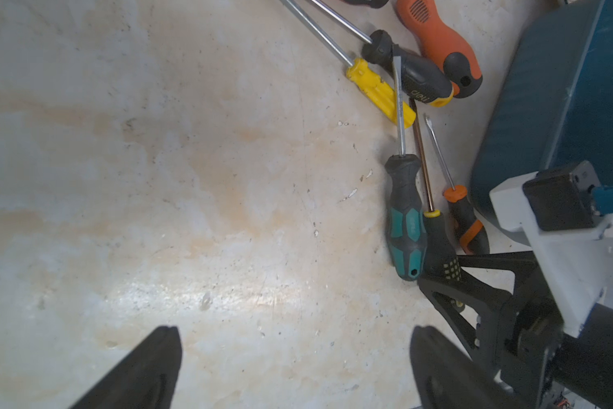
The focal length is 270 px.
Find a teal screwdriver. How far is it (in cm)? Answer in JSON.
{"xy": [406, 238], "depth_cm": 21.4}
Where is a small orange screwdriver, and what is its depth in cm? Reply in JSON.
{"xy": [447, 49], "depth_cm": 21.6}
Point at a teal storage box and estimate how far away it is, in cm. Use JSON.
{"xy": [553, 105], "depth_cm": 23.5}
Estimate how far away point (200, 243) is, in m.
0.167
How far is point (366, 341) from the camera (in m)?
0.239
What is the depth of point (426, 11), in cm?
20.6
